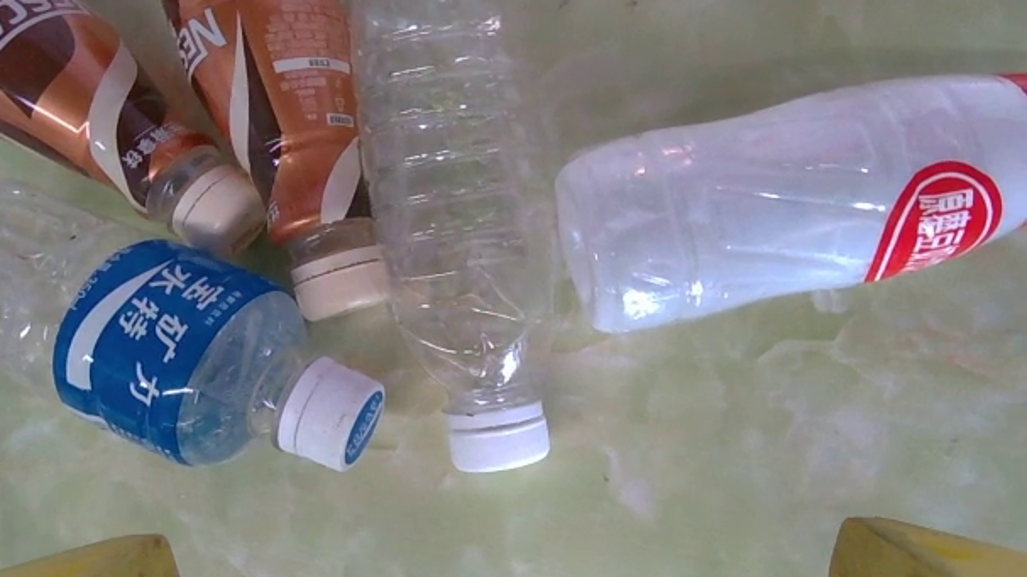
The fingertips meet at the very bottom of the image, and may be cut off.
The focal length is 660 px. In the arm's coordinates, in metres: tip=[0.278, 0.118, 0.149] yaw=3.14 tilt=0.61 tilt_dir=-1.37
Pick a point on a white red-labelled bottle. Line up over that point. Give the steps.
White red-labelled bottle: at (848, 186)
Where the gripper would land: (558, 471)
Error right in the image ≈ 0.085 m
Error up in the image ≈ 0.079 m
Image right, in the arm's axes = (cos(yaw), sin(yaw)) = (cos(3.14), sin(3.14)) = (-1.000, 0.002)
Image up, in the arm's axes = (-sin(yaw), cos(yaw)) = (-0.002, -1.000)
Move = error right * image right + error up * image up = 0.085 * (-1.000, 0.002) + 0.079 * (-0.002, -1.000) = (-0.085, -0.079) m
Target = tip + move = (0.278, 0.118) + (-0.085, -0.079) = (0.193, 0.039) m
Distance to move = sqrt((-0.085)^2 + (-0.079)^2) = 0.116 m
Lined up already (within 0.02 m)? 0.116 >= 0.02, so no
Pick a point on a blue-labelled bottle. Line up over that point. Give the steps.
Blue-labelled bottle: at (168, 344)
Where the gripper would land: (558, 471)
Error right in the image ≈ -0.103 m
Error up in the image ≈ 0.042 m
Image right, in the arm's axes = (cos(yaw), sin(yaw)) = (cos(3.14), sin(3.14)) = (-1.000, 0.002)
Image up, in the arm's axes = (-sin(yaw), cos(yaw)) = (-0.002, -1.000)
Move = error right * image right + error up * image up = -0.103 * (-1.000, 0.002) + 0.042 * (-0.002, -1.000) = (0.103, -0.042) m
Target = tip + move = (0.278, 0.118) + (0.103, -0.042) = (0.381, 0.076) m
Distance to move = sqrt(0.103^2 + (-0.042)^2) = 0.111 m
Lined up already (within 0.02 m)? 0.111 >= 0.02, so no
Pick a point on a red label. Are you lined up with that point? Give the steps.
Red label: at (946, 212)
Where the gripper would land: (558, 471)
Error right in the image ≈ 0.111 m
Error up in the image ≈ 0.072 m
Image right, in the arm's axes = (cos(yaw), sin(yaw)) = (cos(3.14), sin(3.14)) = (-1.000, 0.002)
Image up, in the arm's axes = (-sin(yaw), cos(yaw)) = (-0.002, -1.000)
Move = error right * image right + error up * image up = 0.111 * (-1.000, 0.002) + 0.072 * (-0.002, -1.000) = (-0.111, -0.072) m
Target = tip + move = (0.278, 0.118) + (-0.111, -0.072) = (0.167, 0.046) m
Distance to move = sqrt((-0.111)^2 + (-0.072)^2) = 0.132 m
Lined up (within 0.02 m)? 0.132 >= 0.02, so no
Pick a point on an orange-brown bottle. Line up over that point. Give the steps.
Orange-brown bottle: at (36, 68)
Where the gripper would land: (558, 471)
Error right in the image ≈ -0.162 m
Error up in the image ≈ 0.135 m
Image right, in the arm's axes = (cos(yaw), sin(yaw)) = (cos(3.14), sin(3.14)) = (-1.000, 0.002)
Image up, in the arm's axes = (-sin(yaw), cos(yaw)) = (-0.002, -1.000)
Move = error right * image right + error up * image up = -0.162 * (-1.000, 0.002) + 0.135 * (-0.002, -1.000) = (0.162, -0.135) m
Target = tip + move = (0.278, 0.118) + (0.162, -0.135) = (0.440, -0.017) m
Distance to move = sqrt(0.162^2 + (-0.135)^2) = 0.211 m
Lined up already (within 0.02 m)? 0.211 >= 0.02, so no
